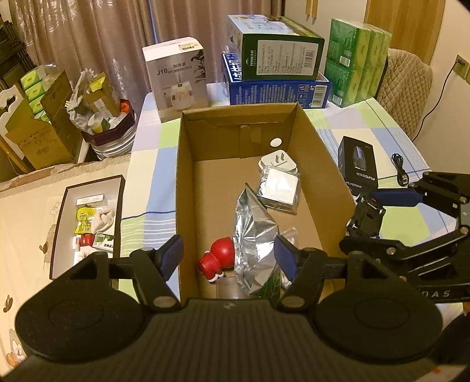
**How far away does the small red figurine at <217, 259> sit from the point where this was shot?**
29.4 centimetres from the camera.

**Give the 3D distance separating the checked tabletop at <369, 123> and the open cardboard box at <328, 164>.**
Roughly 40.3 centimetres in a straight line.

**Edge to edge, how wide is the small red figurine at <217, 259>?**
Probably around 3.7 centimetres.

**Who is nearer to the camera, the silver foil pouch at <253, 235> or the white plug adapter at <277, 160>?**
The silver foil pouch is closest.

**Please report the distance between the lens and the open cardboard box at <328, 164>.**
The depth is 29.0 centimetres.

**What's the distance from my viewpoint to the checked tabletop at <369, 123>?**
Roughly 53.7 centimetres from the viewpoint.

